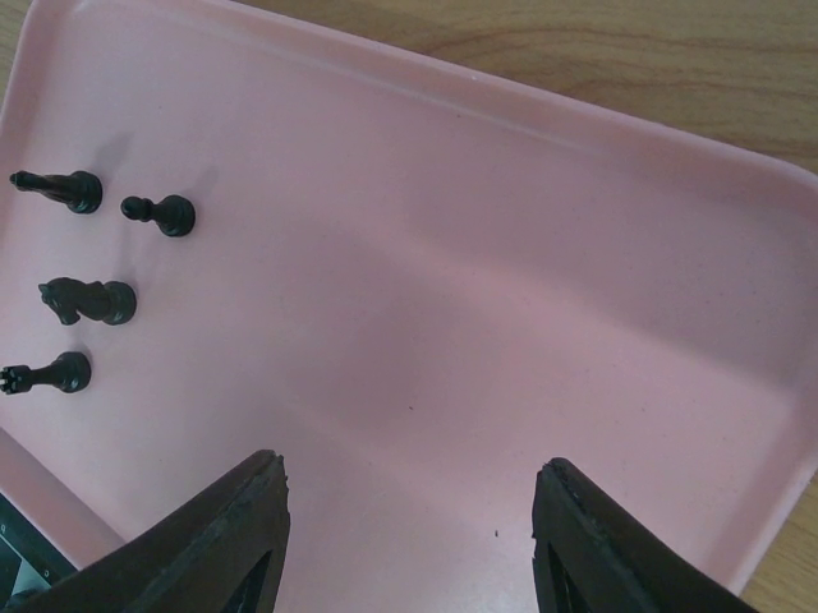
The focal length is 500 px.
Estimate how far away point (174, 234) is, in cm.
18.6
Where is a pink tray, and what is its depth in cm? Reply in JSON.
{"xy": [511, 256], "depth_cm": 14.2}
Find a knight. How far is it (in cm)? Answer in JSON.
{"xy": [90, 303], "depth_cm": 18.6}
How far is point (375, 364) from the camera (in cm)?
15.9
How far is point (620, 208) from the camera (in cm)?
13.1
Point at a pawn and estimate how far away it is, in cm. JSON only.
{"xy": [160, 213], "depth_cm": 17.8}
